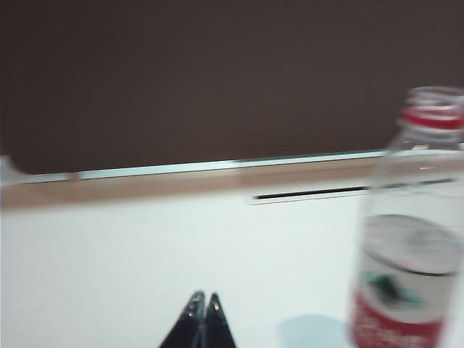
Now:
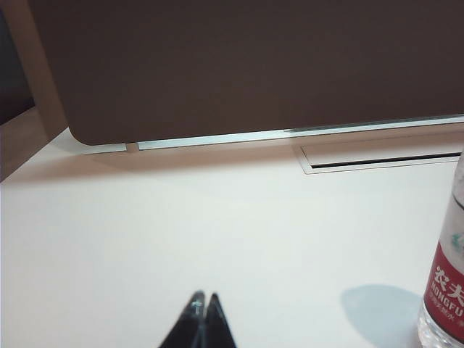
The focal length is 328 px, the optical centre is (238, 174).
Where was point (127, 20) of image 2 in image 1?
[72, 53]
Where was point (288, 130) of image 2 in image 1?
[232, 161]
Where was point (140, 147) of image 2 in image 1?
[80, 177]
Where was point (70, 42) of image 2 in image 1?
[11, 72]
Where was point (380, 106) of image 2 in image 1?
[315, 141]
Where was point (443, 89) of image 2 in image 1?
[368, 127]
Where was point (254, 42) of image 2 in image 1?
[200, 80]
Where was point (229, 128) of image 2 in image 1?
[176, 159]
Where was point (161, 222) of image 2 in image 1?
[103, 257]
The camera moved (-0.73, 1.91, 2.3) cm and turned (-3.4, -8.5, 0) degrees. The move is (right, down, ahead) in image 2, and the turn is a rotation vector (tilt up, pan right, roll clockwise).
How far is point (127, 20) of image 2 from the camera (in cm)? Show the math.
In image 1: (72, 53)
Lens distortion: small
Without the rotation = (72, 53) rotated by (3.4, 8.5, 0) degrees = (126, 39)
Disparity in y = 39 − 20 = 19 px
Pixels from centre = 39 − 174 = -135 px
Depth = (focal length × move down − pixels from centre × move ahead) / disparity = (328 × 1.91 − (-135) × 2.3) / 19 = (626.48 − (-310.5)) / 19 = 936.98 / 19 = 49.3 cm
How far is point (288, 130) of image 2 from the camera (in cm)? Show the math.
In image 1: (232, 161)
Lens distortion: small
Without the rotation = (232, 161) rotated by (3.4, 8.5, 0) degrees = (281, 141)
Disparity in y = 141 − 130 = 11 px
Pixels from centre = 141 − 174 = -33 px
Depth = (focal length × move down − pixels from centre × move ahead) / disparity = (328 × 1.91 − (-33) × 2.3) / 11 = (626.48 − (-75.9)) / 11 = 702.38 / 11 = 63.9 cm
